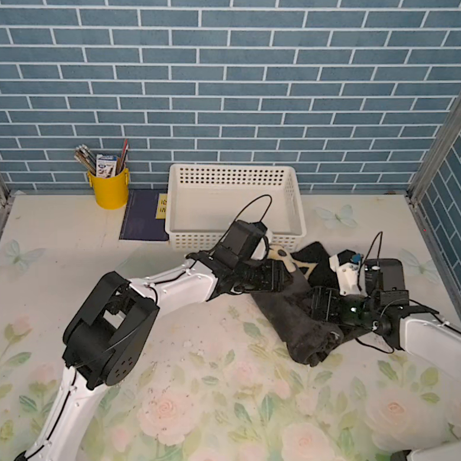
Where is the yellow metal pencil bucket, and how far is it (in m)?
(110, 192), 1.165 m
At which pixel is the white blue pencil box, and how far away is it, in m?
(106, 165), 1.072 m
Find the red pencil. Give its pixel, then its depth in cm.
(125, 146), 112.9 cm
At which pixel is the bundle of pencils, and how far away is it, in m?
(81, 153), 1.074 m
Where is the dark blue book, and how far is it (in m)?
(142, 203), 1.197 m
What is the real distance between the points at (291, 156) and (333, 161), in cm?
11.5
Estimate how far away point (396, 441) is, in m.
0.826
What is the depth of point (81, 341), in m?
0.580
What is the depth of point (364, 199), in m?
1.240
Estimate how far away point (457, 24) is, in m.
0.909
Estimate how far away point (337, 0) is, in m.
0.869
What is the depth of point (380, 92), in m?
1.029
